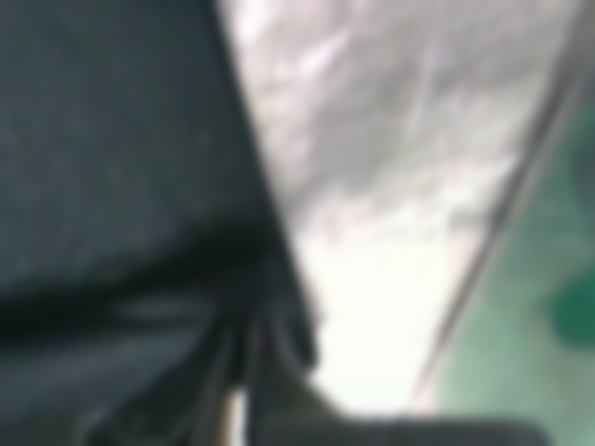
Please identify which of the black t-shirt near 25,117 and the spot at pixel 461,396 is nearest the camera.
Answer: the black t-shirt near 25,117
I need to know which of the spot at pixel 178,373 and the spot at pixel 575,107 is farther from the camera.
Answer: the spot at pixel 575,107
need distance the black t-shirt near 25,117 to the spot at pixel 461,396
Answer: approx. 24.7 centimeters
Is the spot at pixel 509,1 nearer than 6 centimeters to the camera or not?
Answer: no
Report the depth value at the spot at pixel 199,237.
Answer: approx. 15.2 centimeters
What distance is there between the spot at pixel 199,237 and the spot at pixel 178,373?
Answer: approx. 6.3 centimeters
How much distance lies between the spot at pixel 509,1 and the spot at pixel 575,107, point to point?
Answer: approx. 4.0 centimeters
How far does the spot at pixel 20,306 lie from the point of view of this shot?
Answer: approx. 15.6 centimeters
